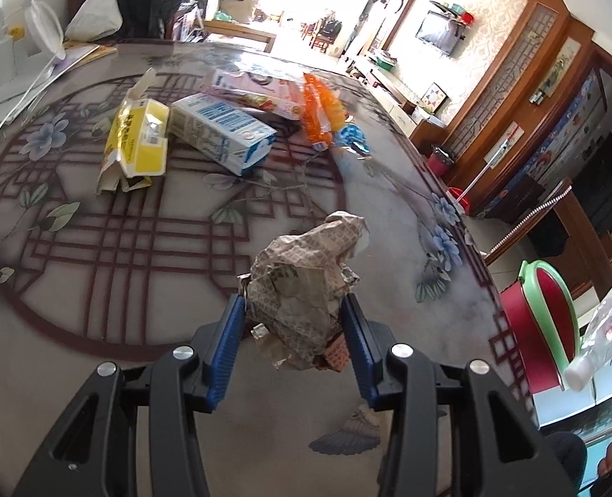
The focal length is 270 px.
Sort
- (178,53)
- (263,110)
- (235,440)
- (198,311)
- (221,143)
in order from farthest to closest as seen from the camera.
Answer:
(178,53), (263,110), (221,143), (198,311), (235,440)

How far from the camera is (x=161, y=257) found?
7.06 inches

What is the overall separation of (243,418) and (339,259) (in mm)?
119

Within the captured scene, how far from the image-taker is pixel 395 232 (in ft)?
0.982

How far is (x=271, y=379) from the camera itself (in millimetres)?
163

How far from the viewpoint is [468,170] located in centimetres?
212.0

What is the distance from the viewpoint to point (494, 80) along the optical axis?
1.669m

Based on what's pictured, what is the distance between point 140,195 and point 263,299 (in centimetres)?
16.7

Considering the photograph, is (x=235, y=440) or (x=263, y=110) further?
(x=263, y=110)

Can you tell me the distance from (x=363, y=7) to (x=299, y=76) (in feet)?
15.967

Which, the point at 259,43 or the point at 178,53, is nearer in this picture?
the point at 178,53

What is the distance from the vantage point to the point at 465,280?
30.7 centimetres

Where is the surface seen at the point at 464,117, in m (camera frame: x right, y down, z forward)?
(1.571, -1.248, 2.076)

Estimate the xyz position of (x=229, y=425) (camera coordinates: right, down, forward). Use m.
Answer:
(-0.045, 0.110, 0.136)

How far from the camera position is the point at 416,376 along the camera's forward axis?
0.064 metres

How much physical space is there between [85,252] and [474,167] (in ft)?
8.807

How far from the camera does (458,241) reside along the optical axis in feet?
1.154

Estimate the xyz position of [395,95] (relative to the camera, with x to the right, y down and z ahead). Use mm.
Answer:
(1036, -1710, 2570)

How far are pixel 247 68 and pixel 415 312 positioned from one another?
51.0 cm

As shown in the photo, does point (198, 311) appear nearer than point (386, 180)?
Yes

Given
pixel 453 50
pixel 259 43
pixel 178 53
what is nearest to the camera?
pixel 178 53

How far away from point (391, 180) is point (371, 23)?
4.704m

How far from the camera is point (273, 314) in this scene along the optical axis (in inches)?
4.23
